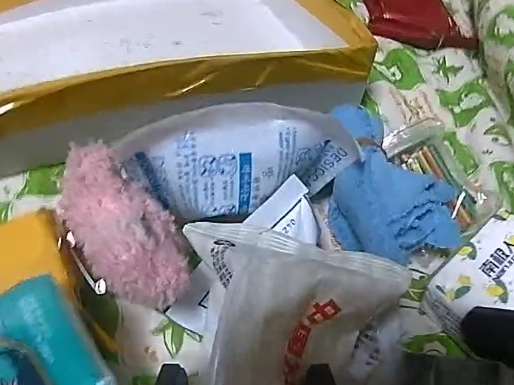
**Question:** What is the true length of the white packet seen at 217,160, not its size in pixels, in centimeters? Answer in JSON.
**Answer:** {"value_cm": 7.3}

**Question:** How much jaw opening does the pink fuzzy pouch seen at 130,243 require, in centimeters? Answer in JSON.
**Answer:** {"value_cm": 2.9}

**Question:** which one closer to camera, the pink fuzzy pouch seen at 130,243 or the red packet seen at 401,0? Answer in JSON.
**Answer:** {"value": "pink fuzzy pouch"}

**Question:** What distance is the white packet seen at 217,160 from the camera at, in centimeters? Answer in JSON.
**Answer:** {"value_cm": 14.5}

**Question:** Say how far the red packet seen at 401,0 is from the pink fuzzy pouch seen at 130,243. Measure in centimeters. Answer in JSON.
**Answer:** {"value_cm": 30.9}

